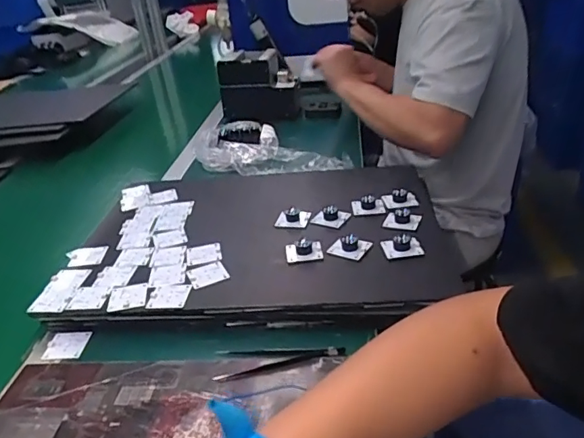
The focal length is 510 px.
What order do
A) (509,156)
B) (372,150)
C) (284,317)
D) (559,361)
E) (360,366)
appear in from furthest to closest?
(372,150)
(509,156)
(284,317)
(360,366)
(559,361)

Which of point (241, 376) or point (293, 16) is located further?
point (293, 16)

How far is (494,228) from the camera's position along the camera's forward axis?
1.09 m

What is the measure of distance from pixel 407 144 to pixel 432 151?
43 mm

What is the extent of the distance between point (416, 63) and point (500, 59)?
166mm

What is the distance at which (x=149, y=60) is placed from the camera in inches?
91.06

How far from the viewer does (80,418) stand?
0.48 m

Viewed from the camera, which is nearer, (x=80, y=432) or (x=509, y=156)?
(x=80, y=432)

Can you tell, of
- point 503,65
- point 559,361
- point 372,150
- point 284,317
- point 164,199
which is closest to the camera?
point 559,361

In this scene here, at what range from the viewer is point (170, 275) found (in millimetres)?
615

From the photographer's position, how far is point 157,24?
7.741 ft

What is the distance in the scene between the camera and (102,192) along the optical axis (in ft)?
3.19

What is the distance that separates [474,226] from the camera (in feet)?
3.50

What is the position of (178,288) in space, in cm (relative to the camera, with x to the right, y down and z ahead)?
(-13.1, 8.1, 58.7)

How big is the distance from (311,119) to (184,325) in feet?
2.62

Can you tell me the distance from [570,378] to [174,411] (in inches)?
13.38

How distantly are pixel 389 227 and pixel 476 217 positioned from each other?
1.551ft

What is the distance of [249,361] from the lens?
1.723 feet

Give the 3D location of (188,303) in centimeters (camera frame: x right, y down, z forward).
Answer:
(-11.3, 9.3, 55.7)

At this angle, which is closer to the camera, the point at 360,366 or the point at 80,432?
the point at 360,366

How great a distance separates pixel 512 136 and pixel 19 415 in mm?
965

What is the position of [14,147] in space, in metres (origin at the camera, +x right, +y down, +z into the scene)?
(-0.625, -0.162, 1.140)

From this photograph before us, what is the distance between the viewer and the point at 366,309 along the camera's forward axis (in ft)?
1.78
